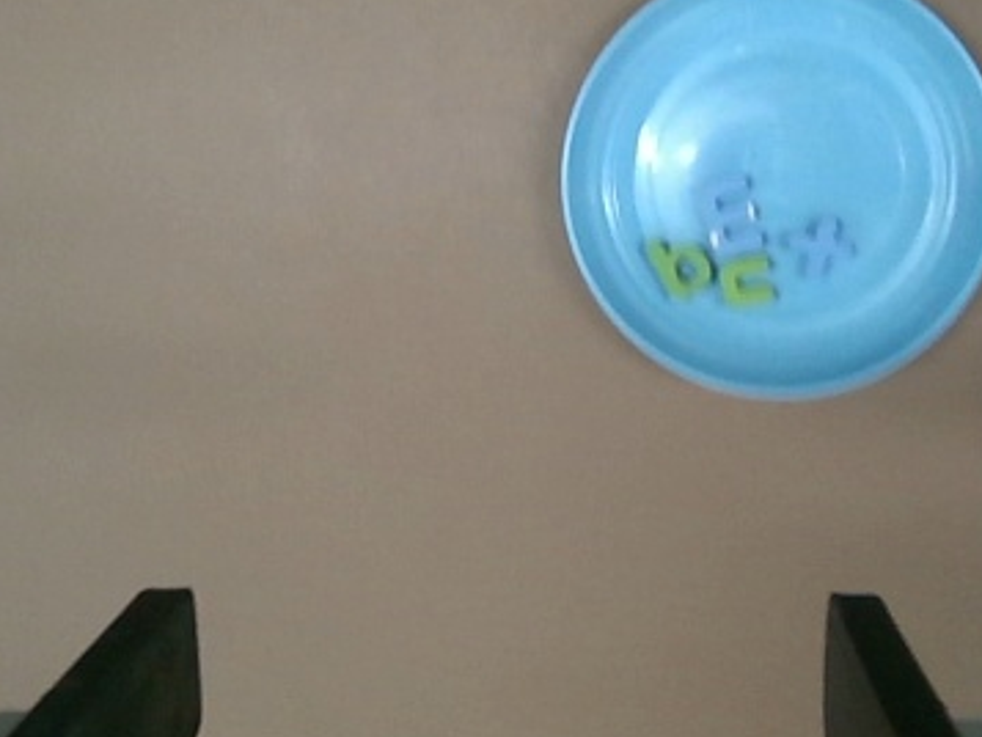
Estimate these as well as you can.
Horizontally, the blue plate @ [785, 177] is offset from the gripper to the right.
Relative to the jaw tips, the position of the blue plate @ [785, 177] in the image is higher.
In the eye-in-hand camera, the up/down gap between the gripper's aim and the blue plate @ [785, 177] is 2.6 in up.
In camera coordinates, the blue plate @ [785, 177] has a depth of 20.0 in.
